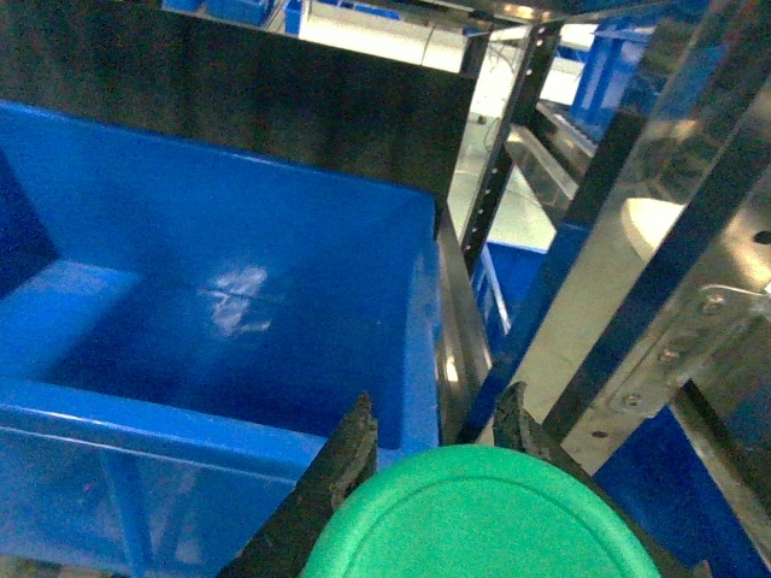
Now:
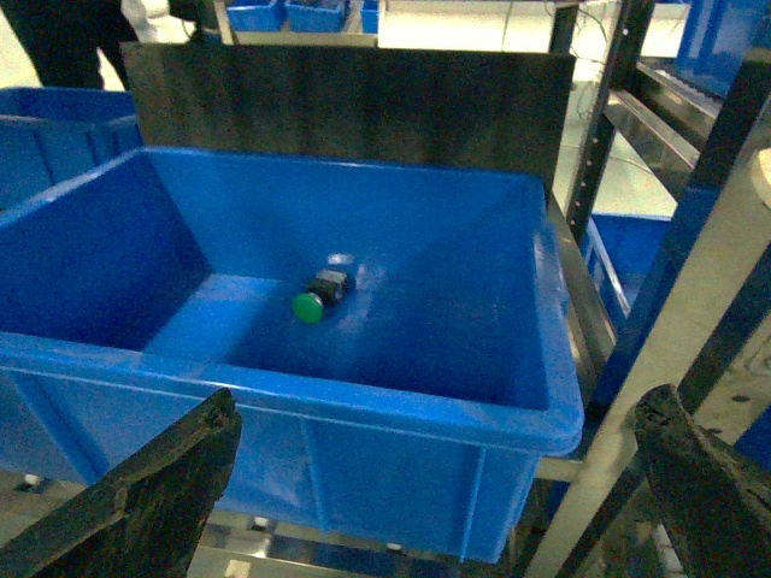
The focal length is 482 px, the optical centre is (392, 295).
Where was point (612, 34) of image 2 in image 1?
[517, 74]
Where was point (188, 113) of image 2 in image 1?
[38, 66]
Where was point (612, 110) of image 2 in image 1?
[513, 146]
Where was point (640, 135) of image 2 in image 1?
[535, 173]
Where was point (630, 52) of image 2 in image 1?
[531, 93]
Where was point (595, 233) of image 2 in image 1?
[489, 260]
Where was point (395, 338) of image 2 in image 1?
[266, 351]
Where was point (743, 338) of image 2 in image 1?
[605, 376]
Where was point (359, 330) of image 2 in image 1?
[226, 338]
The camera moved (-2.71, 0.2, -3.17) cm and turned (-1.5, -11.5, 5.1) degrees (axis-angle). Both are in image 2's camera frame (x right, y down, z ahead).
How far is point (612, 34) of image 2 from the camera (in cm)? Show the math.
In image 1: (517, 74)
Lens distortion: small
Without the rotation = (517, 74) rotated by (1.5, 11.5, -5.1) degrees = (607, 26)
Disparity in y = 26 - 34 = -8 px, too small to triangulate
Estimated depth ≈ 79.1 cm
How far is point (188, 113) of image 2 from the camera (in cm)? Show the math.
In image 1: (38, 66)
Lens distortion: small
Without the rotation = (38, 66) rotated by (1.5, 11.5, -5.1) degrees = (150, 103)
Disparity in x = 150 - 188 = -38 px
Pixels from centre = 150 - 392 = -242 px
Depth = (focal length · move right - pixels from centre · move ahead) / disparity = (482 · (-2.71) - (-242) · (-3.17)) / (-38) = (-1306.22 - 767.14) / (-38) = -2073.36 / (-38) = 54.6 cm
